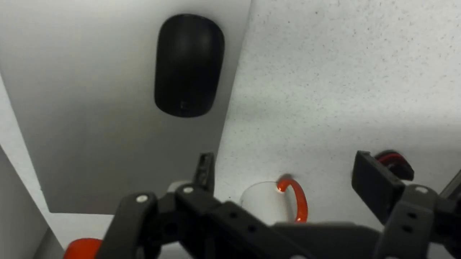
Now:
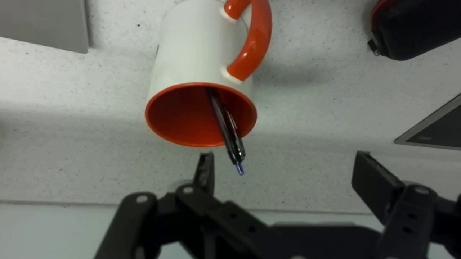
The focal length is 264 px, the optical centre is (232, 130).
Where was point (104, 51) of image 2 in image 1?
hidden
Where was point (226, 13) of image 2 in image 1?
[279, 189]
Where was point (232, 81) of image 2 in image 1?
hidden
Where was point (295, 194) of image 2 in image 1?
out of view
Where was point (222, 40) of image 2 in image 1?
[282, 209]
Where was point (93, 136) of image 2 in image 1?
out of view
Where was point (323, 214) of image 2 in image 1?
out of view
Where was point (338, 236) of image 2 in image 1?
on the gripper
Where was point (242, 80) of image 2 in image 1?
hidden
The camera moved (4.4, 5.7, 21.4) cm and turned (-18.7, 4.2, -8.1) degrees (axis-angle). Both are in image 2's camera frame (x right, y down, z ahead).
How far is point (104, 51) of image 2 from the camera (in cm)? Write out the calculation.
Match in image 1: hidden, so can't triangulate
Estimated depth: about 26.4 cm
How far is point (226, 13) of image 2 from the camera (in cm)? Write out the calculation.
Match in image 1: (279, 189)
Lens distortion: small
Corrected for the turn = (279, 189) rotated by (18.7, -4.2, 8.1) degrees = (256, 106)
Shift in y = 106 - 13 = 93 px
Pixels from centre = 106 - 130 = -24 px
Depth = (focal length * move down - pixels from centre * move ahead) / shift = (264 * 5.7 - (-24) * 21.4) / 93 = (1504.8 - (-513.6)) / 93 = 2018.4 / 93 = 21.7 cm
